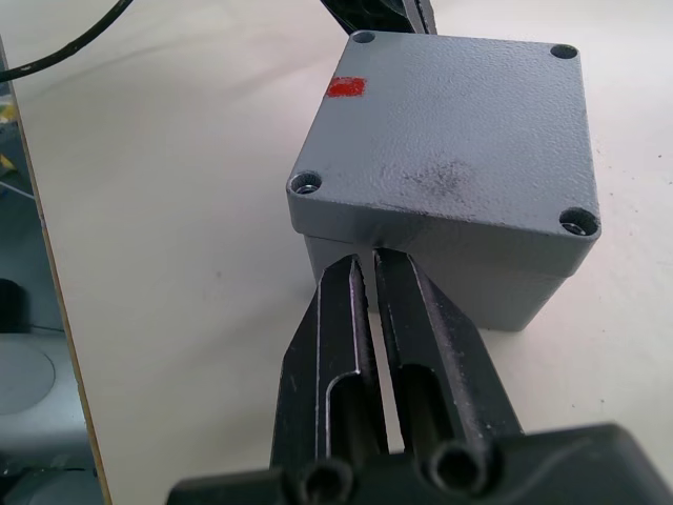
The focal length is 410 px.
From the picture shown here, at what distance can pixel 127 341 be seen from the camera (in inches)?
5.11

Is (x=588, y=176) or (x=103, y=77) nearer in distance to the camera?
(x=588, y=176)

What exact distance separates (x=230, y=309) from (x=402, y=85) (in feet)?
0.289

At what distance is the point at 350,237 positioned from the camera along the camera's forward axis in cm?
10.4

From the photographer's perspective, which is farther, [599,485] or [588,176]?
[588,176]

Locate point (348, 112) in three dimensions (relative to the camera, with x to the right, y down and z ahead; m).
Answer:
(0.003, -0.039, 0.114)

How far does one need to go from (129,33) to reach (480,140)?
218 millimetres

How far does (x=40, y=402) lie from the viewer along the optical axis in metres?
0.278

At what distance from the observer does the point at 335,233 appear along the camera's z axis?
0.105 meters

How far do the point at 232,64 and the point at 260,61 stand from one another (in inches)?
0.57

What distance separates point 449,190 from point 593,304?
83 mm

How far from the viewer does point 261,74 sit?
210 millimetres

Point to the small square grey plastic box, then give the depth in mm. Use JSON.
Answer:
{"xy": [463, 147], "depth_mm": 102}

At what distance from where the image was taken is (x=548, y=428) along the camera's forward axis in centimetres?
11.5

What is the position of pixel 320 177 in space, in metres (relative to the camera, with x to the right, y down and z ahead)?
(-0.004, -0.018, 0.100)

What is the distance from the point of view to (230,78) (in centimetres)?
20.8

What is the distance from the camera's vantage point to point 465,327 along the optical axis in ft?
0.251

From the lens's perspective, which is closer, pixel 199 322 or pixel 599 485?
pixel 599 485
